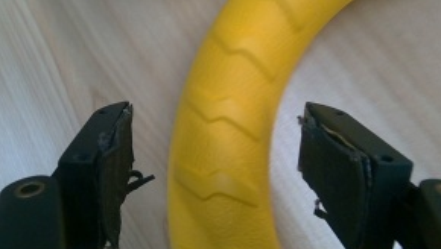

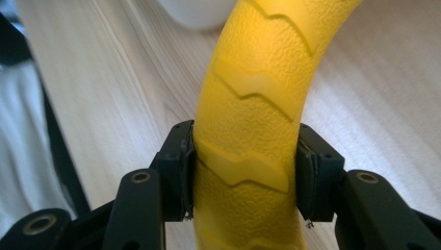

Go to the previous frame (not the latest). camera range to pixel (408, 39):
16.6 centimeters
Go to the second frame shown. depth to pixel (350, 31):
15.4 centimeters
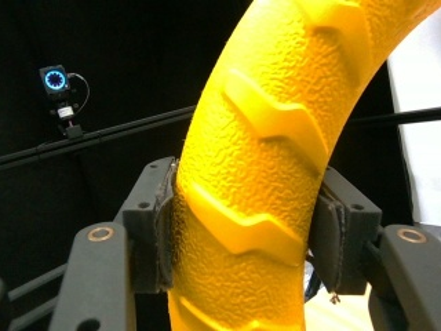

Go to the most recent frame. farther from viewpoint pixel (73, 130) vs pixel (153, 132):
pixel (153, 132)
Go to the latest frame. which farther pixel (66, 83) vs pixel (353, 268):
pixel (66, 83)
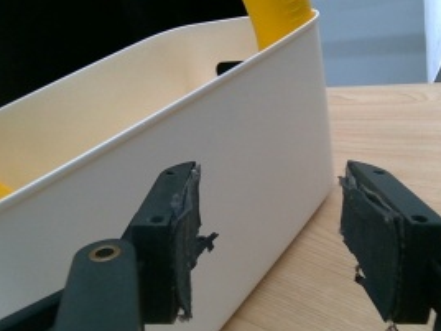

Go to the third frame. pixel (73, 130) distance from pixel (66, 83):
15.1 centimeters
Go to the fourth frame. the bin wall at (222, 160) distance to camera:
19.1 centimeters
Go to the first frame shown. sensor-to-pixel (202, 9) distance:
17.1 centimeters
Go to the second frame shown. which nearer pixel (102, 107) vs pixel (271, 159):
pixel (271, 159)
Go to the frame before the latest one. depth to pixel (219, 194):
7.4 centimeters
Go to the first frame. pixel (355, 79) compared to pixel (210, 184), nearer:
pixel (210, 184)
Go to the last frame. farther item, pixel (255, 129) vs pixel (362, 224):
pixel (255, 129)
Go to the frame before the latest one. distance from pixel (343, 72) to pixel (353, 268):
4.8 centimeters
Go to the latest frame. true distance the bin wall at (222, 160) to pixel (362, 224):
11.1 centimeters
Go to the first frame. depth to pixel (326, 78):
16.3 centimeters
